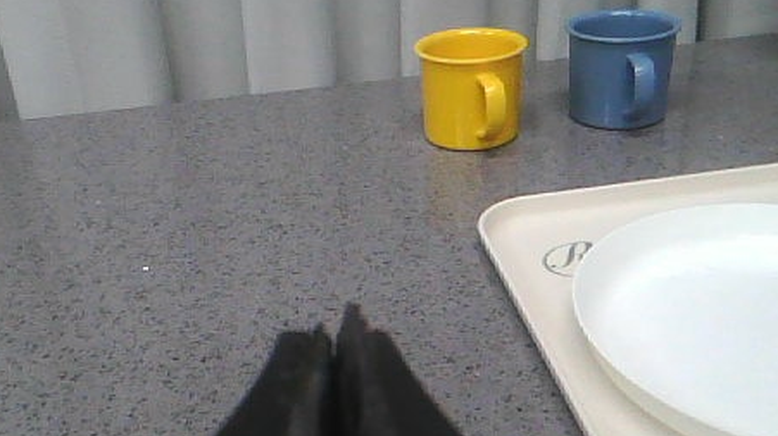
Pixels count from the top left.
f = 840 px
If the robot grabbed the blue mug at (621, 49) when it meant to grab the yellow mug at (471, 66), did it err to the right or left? Right
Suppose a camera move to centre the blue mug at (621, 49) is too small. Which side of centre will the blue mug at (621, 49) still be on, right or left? Right
